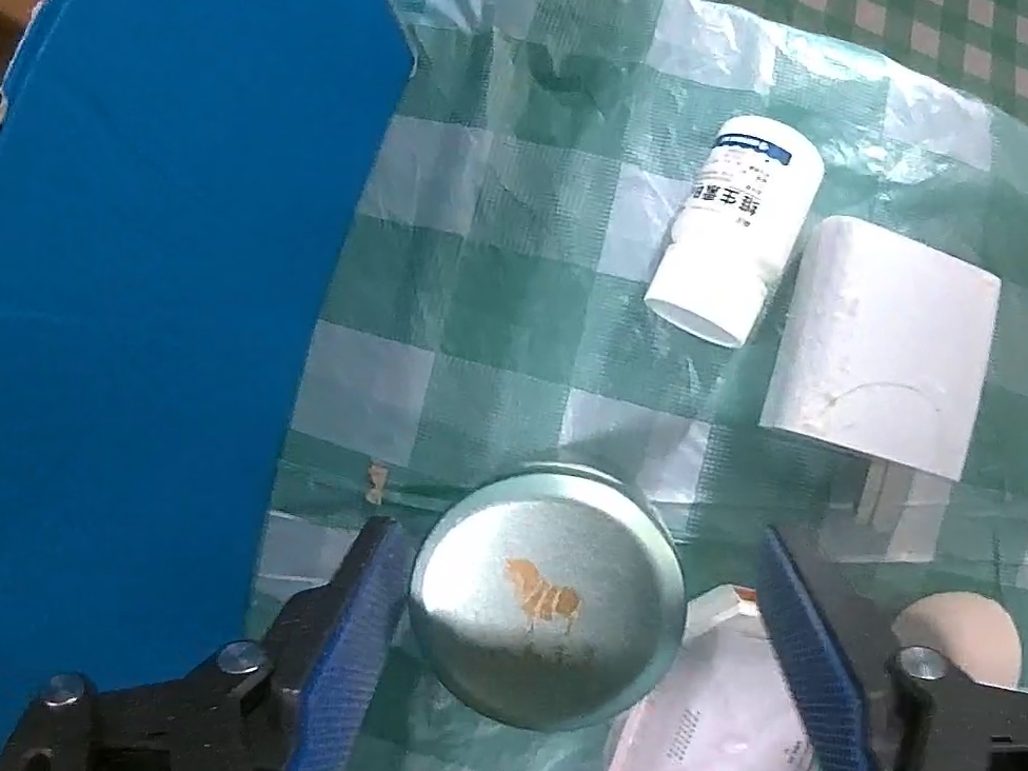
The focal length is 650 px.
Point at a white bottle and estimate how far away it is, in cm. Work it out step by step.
Pixel: (753, 192)
Opposite edges: (685, 202), (790, 254)
Apparent size = √((790 − 685)² + (254 − 202)²) = 117 px
Real size ≈ 2.5 cm
Distance from the camera = focal length × real size ÷ apparent size = 650 × 2.5 ÷ 117 = 13.9 cm
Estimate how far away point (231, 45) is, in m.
0.087
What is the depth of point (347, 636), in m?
0.083
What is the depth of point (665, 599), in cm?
9.3
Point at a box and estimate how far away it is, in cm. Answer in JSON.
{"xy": [80, 101], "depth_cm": 6.0}
